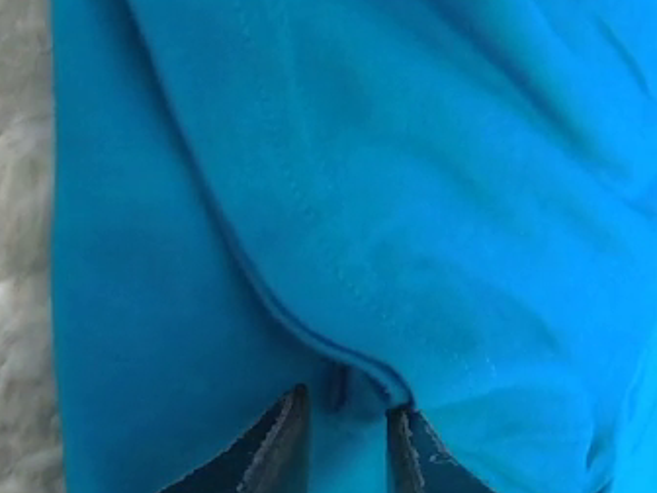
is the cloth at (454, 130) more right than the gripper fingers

Yes.

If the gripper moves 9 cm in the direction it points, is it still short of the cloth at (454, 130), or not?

No.

